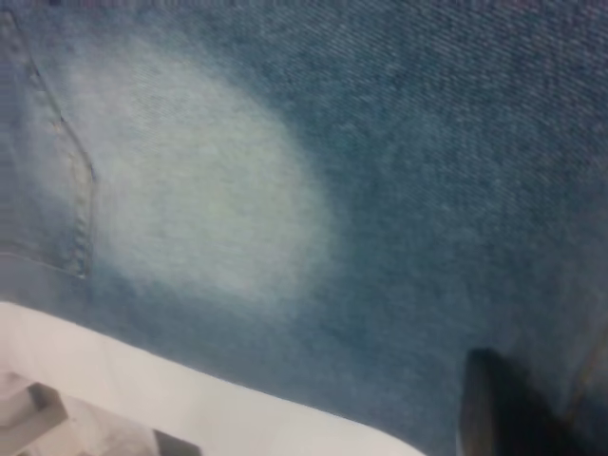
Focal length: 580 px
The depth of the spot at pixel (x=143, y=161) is two hundred three millimetres.
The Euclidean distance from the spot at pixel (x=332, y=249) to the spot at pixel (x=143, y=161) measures eighty-two millimetres.
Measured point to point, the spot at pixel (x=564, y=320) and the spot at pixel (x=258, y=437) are one hundred forty-three millimetres apart.
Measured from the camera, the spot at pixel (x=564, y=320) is one hundred twenty-six millimetres away.
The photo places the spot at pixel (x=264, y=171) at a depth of one hundred sixty-seven millimetres.
